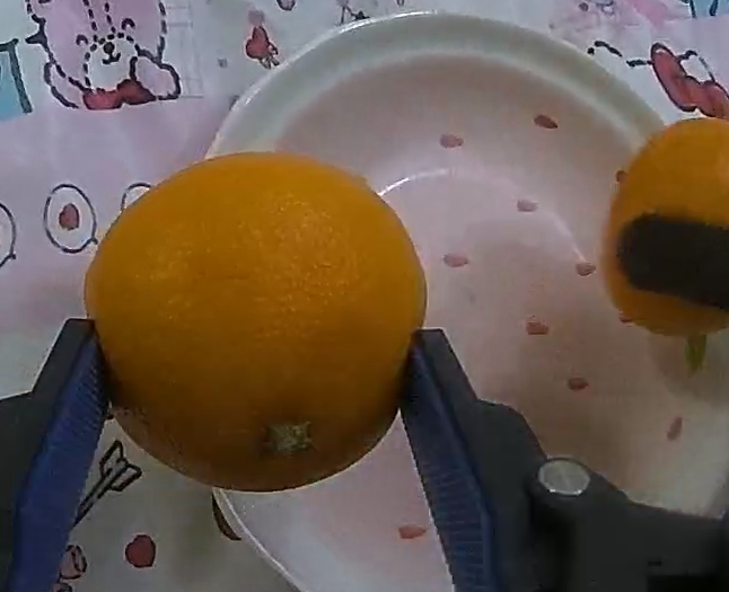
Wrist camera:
As the crow flies, the white plate near [486, 220] to the point at [510, 512] is 0.163 metres.
The distance between the lens and the white plate near [486, 220] is 0.235 metres.
The distance between the camera and the point at [100, 496] comes out to 0.168 metres.
In the comparison between the point at [714, 8] and the point at [268, 74], the closer to the camera is the point at [268, 74].
Looking through the camera, the point at [510, 512] is about 0.081 metres away.
